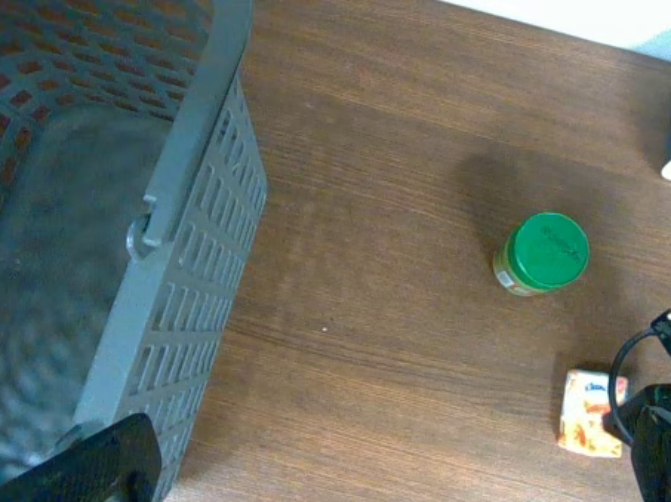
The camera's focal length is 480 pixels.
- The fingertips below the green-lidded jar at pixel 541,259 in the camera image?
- yes
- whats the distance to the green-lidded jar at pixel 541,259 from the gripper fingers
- 35.0 cm
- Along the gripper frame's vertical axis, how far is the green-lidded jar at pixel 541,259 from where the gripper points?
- 10.6 cm down
